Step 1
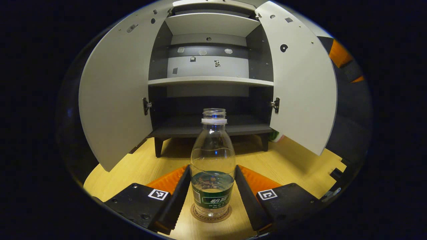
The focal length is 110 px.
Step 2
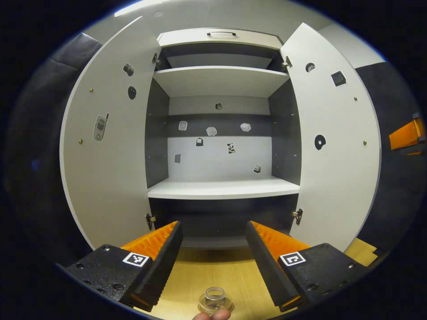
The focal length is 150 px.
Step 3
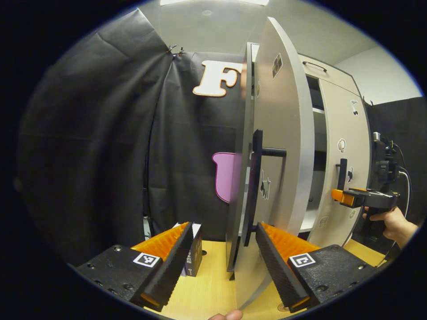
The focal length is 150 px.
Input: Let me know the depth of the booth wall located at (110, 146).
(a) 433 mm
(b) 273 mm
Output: a
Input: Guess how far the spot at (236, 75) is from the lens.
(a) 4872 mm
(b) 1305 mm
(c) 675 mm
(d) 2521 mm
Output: c
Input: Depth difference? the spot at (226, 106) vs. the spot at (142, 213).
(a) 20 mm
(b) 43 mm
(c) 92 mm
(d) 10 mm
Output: c
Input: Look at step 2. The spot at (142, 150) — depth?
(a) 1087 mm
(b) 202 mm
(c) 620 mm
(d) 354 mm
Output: d
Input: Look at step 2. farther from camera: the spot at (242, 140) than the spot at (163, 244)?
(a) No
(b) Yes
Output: b
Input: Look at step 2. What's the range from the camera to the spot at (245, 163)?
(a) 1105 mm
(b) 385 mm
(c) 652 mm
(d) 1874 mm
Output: c
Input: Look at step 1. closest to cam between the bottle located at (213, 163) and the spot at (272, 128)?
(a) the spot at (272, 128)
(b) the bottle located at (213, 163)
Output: b
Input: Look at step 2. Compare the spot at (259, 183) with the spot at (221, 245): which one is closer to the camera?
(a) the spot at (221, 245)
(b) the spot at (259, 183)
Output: a
